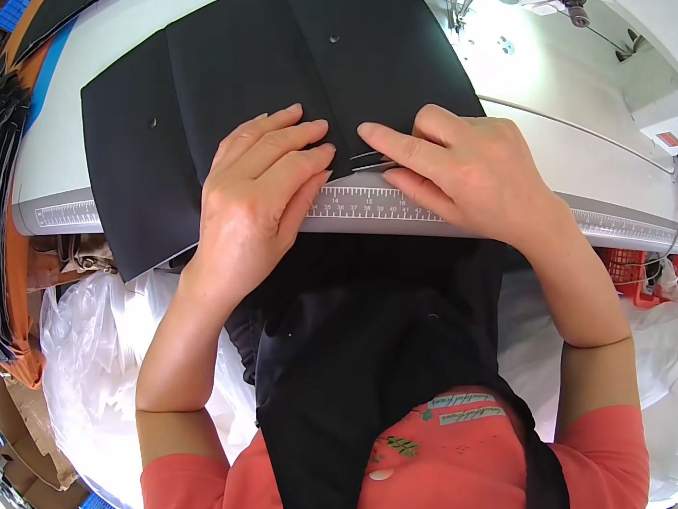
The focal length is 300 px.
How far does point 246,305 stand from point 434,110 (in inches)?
15.42

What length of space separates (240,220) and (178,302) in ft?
0.339

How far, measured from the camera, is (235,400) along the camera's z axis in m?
0.453

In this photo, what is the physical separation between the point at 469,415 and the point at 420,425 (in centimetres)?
4.3

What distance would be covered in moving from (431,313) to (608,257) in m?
0.534

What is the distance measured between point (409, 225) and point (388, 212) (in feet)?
0.104

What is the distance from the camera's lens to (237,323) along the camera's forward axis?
0.461 metres

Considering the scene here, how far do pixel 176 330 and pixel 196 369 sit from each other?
0.180 ft

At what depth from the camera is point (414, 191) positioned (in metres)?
0.194

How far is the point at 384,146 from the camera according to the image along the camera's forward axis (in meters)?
0.182

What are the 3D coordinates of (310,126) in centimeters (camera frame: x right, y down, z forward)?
(-2.0, -8.7, 18.8)

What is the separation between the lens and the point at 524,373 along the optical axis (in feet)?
1.338

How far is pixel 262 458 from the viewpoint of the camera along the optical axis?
0.597ft

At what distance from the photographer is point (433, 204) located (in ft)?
0.620

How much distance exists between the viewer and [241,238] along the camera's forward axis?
165 mm

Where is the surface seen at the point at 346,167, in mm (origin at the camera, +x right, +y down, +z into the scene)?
(5, -64, 212)

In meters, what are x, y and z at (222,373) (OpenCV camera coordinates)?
(-0.210, 0.210, 0.465)

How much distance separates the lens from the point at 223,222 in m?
0.164
